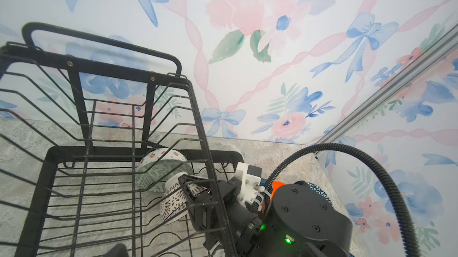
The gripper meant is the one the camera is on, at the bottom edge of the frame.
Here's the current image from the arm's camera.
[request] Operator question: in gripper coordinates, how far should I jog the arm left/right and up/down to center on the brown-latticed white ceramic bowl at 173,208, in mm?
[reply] 63mm to the left / 115mm down
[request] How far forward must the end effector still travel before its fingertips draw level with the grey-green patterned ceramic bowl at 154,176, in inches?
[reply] about 10.6in
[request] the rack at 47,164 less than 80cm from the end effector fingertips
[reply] yes
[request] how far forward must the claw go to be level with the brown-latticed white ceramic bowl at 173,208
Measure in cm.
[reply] about 15.5cm
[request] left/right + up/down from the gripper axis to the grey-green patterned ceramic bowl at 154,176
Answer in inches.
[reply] 5.1in to the left / 5.3in down
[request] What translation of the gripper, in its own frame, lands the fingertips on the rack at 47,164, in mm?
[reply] 285mm to the left / 67mm down / 207mm forward
